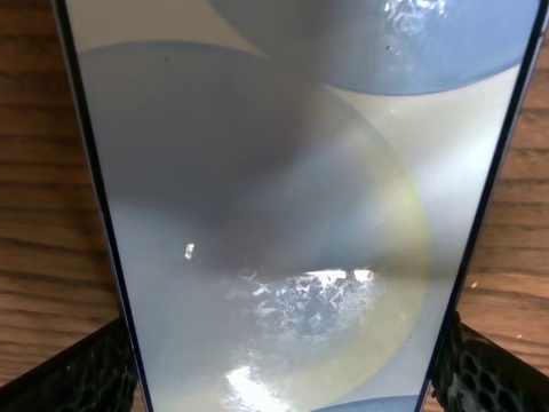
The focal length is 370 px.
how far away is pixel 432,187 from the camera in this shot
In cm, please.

I'd say 6.6 cm.

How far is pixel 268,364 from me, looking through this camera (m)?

Looks like 0.087 m.

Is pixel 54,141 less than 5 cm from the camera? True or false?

false

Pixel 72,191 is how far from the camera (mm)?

Depth: 80 mm.

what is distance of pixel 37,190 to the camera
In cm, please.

Depth: 8.0 cm.

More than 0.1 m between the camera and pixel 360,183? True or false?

false

